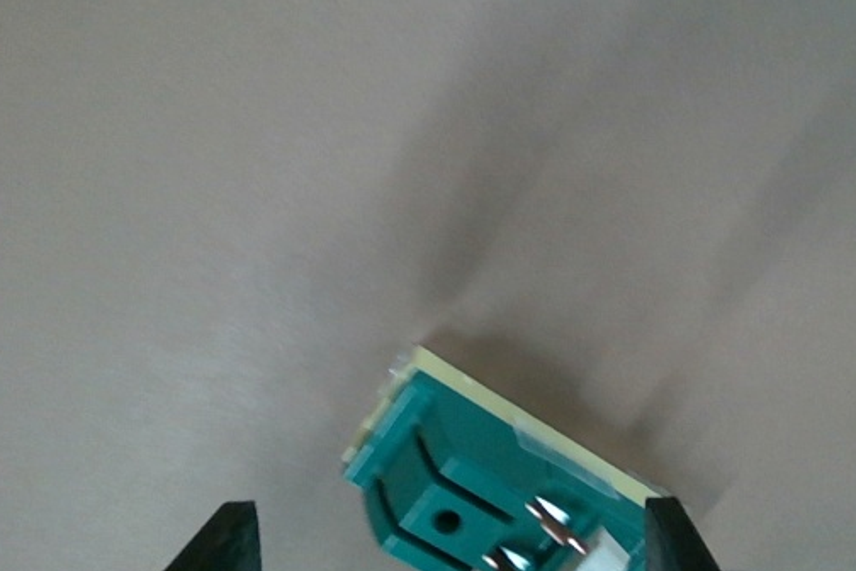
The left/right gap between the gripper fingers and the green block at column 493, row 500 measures 1.0 centimeters right.
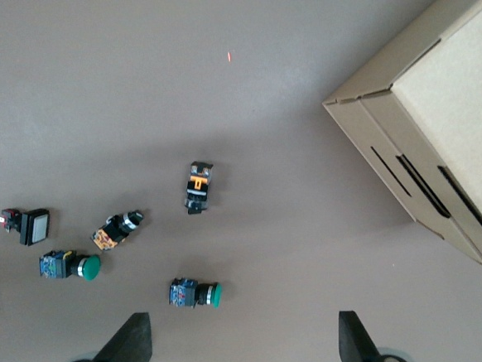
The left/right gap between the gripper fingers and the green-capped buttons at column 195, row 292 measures 9.8 centimeters left.
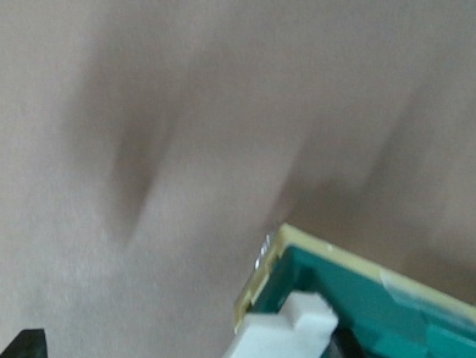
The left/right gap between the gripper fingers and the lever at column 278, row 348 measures 3.0 centimeters right.
